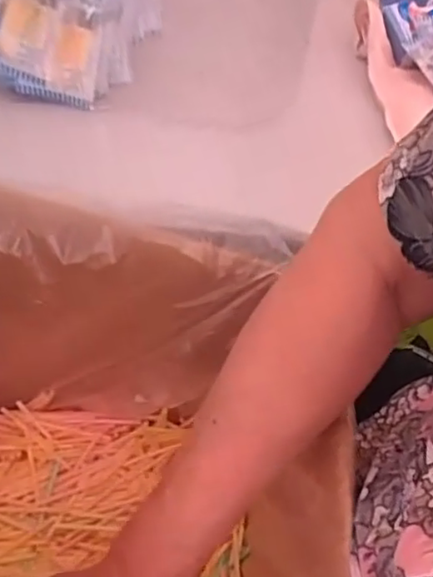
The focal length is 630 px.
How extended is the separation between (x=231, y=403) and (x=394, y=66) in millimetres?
514

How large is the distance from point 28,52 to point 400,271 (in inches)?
16.30

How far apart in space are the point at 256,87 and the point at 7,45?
0.305 metres

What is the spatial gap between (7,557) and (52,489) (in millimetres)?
58

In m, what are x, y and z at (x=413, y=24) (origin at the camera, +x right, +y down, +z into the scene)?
(0.216, -0.287, 0.700)

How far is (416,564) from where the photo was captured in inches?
7.93

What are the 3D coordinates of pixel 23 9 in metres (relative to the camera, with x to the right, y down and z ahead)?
(-0.162, -0.234, 0.557)

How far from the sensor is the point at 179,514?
0.311 m

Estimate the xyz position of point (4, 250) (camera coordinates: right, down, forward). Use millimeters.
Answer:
(-126, -22, 383)

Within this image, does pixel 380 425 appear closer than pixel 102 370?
Yes

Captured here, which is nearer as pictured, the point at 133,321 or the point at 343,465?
the point at 343,465

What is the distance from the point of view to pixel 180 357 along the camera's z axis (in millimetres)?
434

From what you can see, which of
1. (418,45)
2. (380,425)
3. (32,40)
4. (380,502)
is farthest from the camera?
(418,45)

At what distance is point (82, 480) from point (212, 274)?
0.207 metres

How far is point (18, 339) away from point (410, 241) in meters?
0.296

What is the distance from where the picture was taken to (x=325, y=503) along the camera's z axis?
0.313 m

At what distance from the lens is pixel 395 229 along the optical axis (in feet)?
0.900

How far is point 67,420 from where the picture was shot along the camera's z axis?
515mm

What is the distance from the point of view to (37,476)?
0.489 m

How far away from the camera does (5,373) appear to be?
0.504 meters

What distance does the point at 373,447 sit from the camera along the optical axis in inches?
14.90

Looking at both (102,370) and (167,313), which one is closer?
(167,313)

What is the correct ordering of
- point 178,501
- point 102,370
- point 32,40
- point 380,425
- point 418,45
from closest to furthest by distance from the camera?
point 178,501 < point 380,425 < point 102,370 < point 32,40 < point 418,45
